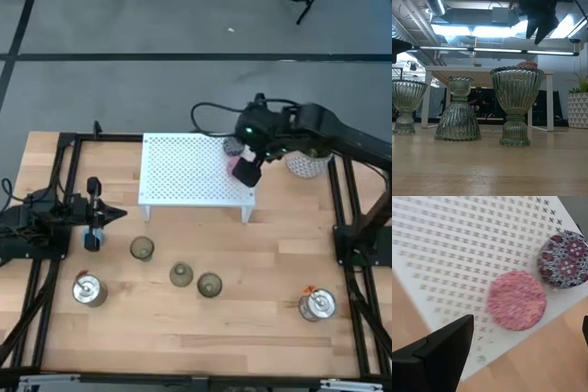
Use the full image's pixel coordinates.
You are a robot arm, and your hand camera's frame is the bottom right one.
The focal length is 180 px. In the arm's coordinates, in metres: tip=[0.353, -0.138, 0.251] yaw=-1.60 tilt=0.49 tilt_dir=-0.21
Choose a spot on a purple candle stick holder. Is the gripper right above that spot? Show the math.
Purple candle stick holder: pixel (567, 259)
Going straight down, the gripper lands at: (518, 320)
Offset right in the picture: about 0.053 m
Offset up in the picture: about 0.065 m
Picture right, in the arm's axes = (cos(yaw), sin(yaw)) = (cos(-1.60), sin(-1.60)) = (-0.029, -1.000)
Picture up, in the arm's axes = (-sin(yaw), cos(yaw)) = (1.000, -0.029)
Move = offset right * picture right + offset up * picture up = 0.053 * (-0.029, -1.000) + 0.065 * (1.000, -0.029) = (0.063, -0.055) m
Goal = tip + move = (0.353, -0.138) + (0.063, -0.055) = (0.416, -0.193) m
Distance to move = sqrt(0.063^2 + (-0.055)^2) = 0.084 m
Lined up (within 0.02 m)? 0.084 >= 0.02, so no
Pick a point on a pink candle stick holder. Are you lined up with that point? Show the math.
Pink candle stick holder: pixel (516, 300)
Going straight down, the gripper lands at: (518, 320)
Offset right in the picture: about -0.002 m
Offset up in the picture: about 0.020 m
Picture right, in the arm's axes = (cos(yaw), sin(yaw)) = (cos(-1.60), sin(-1.60)) = (-0.029, -1.000)
Picture up, in the arm's axes = (-sin(yaw), cos(yaw)) = (1.000, -0.029)
Move = offset right * picture right + offset up * picture up = -0.002 * (-0.029, -1.000) + 0.020 * (1.000, -0.029) = (0.020, 0.001) m
Goal = tip + move = (0.353, -0.138) + (0.020, 0.001) = (0.373, -0.137) m
Distance to move = sqrt(0.020^2 + 0.001^2) = 0.02002 m
Lined up (within 0.02 m)? 0.02002 >= 0.02, so no
